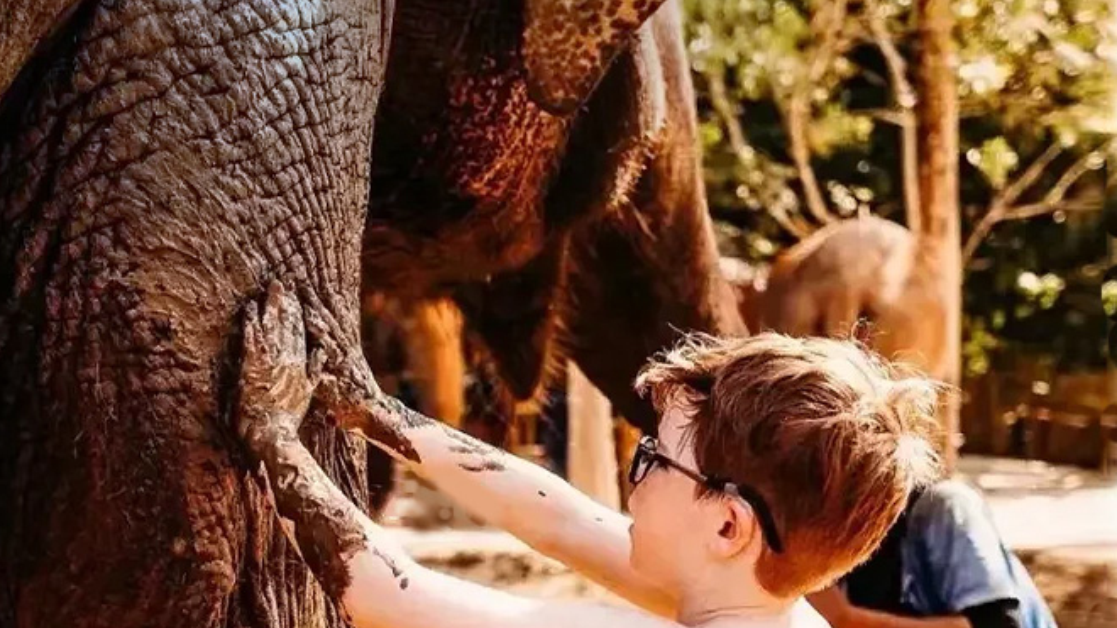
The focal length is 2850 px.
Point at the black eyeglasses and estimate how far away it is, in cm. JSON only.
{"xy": [708, 481], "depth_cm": 223.9}
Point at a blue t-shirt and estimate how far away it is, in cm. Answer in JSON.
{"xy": [985, 576], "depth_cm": 391.9}
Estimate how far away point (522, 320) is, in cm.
354.1
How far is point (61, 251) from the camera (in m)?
2.16
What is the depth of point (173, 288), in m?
2.14
